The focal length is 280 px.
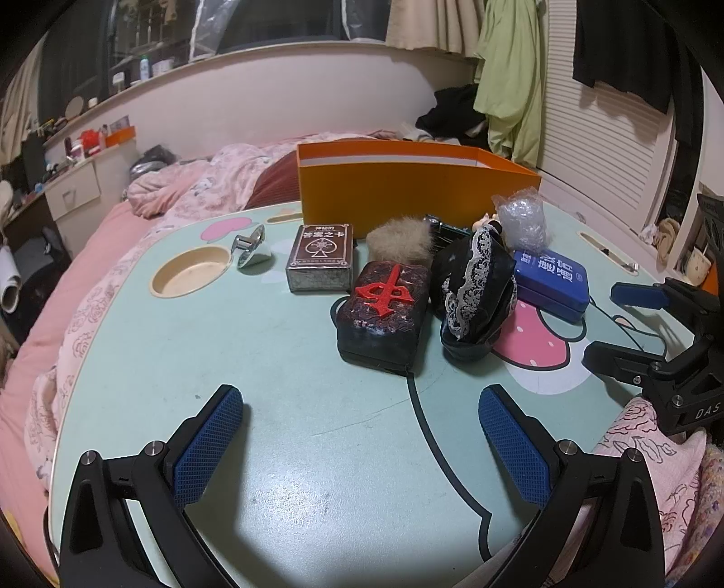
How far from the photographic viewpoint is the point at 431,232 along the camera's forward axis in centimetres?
18.1

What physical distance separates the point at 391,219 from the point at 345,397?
0.156 meters

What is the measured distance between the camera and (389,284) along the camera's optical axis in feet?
0.436

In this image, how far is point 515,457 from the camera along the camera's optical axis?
0.231ft

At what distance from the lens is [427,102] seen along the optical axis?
44.01 inches

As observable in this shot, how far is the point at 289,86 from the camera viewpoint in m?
0.933

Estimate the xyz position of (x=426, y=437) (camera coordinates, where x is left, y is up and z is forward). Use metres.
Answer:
(-0.027, -0.053, 0.101)

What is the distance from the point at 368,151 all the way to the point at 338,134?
3.209 feet

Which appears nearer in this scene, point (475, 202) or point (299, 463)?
point (299, 463)

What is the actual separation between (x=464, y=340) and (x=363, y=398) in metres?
0.052

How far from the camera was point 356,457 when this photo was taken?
95 mm

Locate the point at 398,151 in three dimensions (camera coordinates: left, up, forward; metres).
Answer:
(-0.046, 0.184, 0.296)

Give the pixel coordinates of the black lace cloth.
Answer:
(475, 290)

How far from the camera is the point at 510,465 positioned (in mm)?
72

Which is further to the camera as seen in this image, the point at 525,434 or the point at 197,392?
the point at 197,392

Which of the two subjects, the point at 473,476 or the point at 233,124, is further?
the point at 233,124

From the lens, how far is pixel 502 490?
0.259 feet

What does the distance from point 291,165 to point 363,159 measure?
96mm
